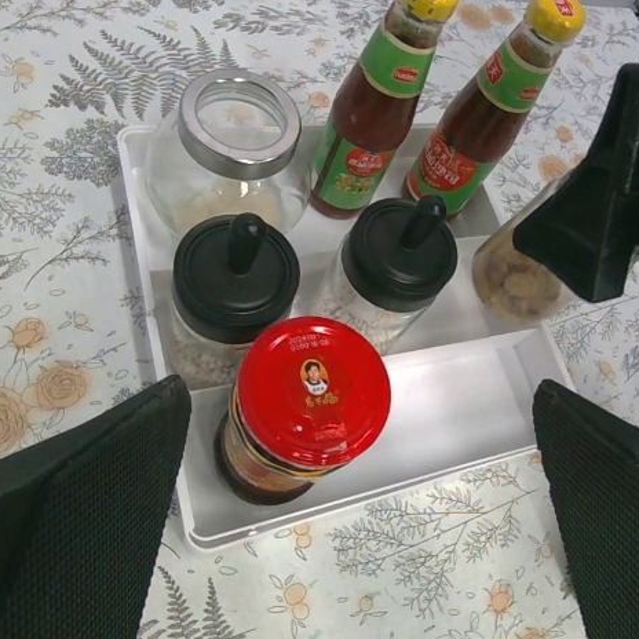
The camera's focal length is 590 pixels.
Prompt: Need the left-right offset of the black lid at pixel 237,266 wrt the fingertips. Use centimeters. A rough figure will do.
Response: 6 cm left

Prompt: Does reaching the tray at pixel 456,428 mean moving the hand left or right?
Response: right

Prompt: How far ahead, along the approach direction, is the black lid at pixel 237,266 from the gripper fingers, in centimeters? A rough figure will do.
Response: 11 cm

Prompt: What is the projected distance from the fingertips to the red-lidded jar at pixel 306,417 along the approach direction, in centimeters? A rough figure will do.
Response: 4 cm

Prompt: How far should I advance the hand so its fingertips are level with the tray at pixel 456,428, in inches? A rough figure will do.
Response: 5 in

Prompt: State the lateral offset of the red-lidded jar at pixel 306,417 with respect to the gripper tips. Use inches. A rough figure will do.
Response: 1 in left

